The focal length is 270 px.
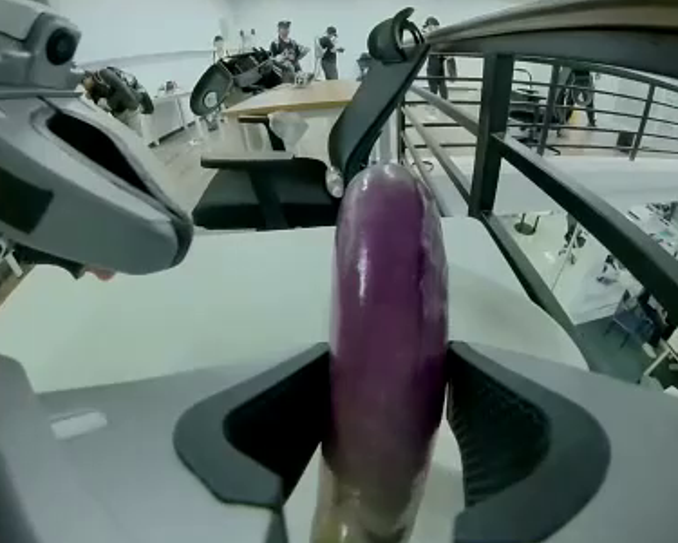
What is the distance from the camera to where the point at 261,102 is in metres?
1.23

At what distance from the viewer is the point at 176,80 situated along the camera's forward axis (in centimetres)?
409.3

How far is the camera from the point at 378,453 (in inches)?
3.20

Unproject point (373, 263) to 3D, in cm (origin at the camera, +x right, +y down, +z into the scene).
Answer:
(1.0, -0.2, 8.1)

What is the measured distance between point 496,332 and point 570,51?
30.6cm

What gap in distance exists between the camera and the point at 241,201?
0.83 metres

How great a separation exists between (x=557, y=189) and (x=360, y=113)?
0.75 meters

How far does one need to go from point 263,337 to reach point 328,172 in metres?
0.93

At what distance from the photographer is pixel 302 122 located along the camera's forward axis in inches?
43.43

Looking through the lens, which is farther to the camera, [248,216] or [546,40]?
[248,216]

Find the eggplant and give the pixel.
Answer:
(391,299)

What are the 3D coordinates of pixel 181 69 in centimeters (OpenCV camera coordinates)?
(-320.3, -358.7, 411.2)

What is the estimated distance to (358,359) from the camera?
80 millimetres

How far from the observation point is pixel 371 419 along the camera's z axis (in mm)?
80

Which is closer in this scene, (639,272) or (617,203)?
(639,272)

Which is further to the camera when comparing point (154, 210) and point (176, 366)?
point (176, 366)

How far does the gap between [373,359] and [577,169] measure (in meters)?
2.81

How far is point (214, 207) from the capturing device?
0.84m
